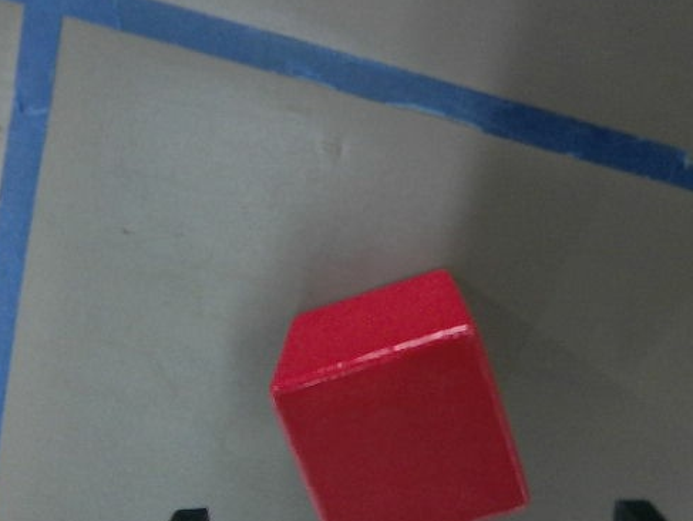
Operator: For this image, determine the depth of the spot at pixel (510, 108).
Robot: 179mm.
Operator: For this image, determine the depth of the spot at pixel (659, 359).
Robot: 196mm.
Operator: For this image, determine the depth of the spot at pixel (88, 7).
Robot: 176mm.
Operator: For this image, determine the depth of the spot at pixel (336, 133).
Robot: 182mm.
